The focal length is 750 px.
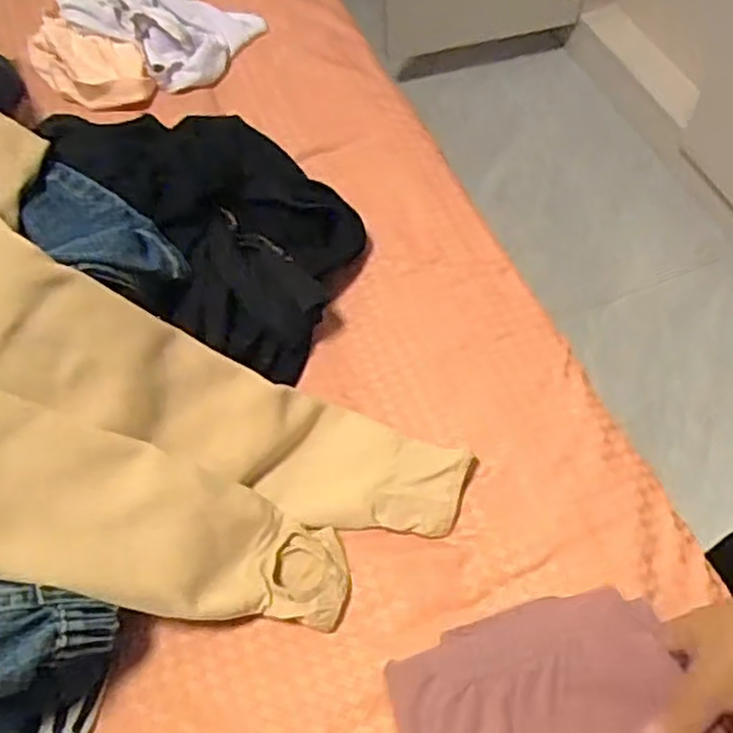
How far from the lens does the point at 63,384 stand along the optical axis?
523 millimetres

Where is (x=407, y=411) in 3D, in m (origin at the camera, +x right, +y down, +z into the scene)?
(0.035, 0.038, 0.638)

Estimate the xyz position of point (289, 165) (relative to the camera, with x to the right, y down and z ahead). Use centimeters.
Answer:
(-7.9, -20.8, 77.1)

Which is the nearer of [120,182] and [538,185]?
[120,182]

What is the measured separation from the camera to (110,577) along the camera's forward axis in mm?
505

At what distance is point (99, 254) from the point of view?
56.1 cm

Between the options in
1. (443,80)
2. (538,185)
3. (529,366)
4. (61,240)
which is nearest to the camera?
(61,240)

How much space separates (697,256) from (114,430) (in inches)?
44.98

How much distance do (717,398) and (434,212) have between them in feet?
2.211

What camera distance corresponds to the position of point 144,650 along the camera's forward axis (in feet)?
1.817

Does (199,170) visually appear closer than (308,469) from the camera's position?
No

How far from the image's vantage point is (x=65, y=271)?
0.521 meters

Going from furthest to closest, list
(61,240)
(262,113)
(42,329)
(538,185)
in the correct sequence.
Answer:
(538,185)
(262,113)
(61,240)
(42,329)

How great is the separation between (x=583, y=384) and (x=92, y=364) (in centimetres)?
39.7

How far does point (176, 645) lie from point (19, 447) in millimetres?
183

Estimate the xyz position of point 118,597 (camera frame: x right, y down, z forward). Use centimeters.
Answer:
(-16.6, 15.4, 50.5)

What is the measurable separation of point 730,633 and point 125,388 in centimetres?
41.3

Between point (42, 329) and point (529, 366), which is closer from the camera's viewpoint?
point (42, 329)

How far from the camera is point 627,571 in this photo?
1.802 ft

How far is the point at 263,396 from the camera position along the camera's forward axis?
0.602m

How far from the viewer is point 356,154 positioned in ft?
2.628

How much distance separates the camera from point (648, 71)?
5.418 ft

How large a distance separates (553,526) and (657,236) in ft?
3.177
